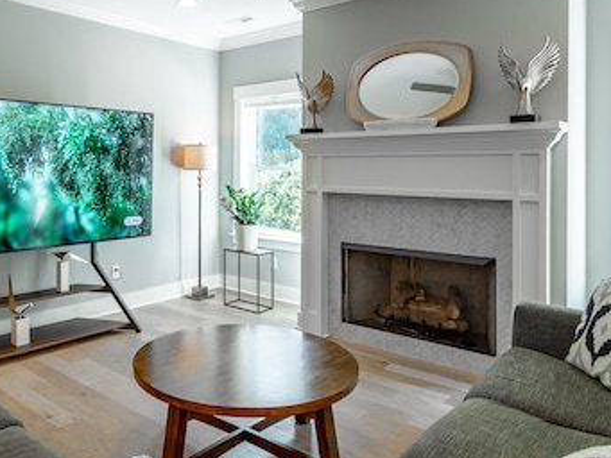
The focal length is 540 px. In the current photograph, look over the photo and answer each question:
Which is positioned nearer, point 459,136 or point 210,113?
point 459,136

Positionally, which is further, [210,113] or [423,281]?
[210,113]

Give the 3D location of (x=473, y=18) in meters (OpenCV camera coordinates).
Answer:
(1.04, -1.33, 3.51)

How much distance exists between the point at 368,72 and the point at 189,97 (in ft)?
6.64

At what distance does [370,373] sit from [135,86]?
9.91ft

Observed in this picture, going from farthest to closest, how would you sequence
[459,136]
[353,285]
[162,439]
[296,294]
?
1. [296,294]
2. [353,285]
3. [459,136]
4. [162,439]

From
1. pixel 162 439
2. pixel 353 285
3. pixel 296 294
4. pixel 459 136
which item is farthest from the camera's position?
pixel 296 294

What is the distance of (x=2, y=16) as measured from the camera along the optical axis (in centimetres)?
351

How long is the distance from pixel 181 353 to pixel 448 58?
2485 mm

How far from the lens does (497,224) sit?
3622 mm

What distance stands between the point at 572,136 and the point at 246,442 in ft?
8.18

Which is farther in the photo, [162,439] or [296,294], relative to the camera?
[296,294]

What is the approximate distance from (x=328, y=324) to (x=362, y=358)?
45cm

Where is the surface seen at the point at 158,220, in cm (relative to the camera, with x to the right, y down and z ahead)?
(-139, -8, 497)

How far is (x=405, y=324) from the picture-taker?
406cm

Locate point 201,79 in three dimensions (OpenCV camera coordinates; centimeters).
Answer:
(-105, -151, 525)

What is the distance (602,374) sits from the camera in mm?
2337

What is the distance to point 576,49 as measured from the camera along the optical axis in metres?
3.43

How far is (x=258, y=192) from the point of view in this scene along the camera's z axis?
544 centimetres

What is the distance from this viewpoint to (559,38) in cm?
329

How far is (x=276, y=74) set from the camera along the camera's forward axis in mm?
5095

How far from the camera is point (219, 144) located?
5.55 metres

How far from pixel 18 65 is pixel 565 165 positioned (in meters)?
3.70
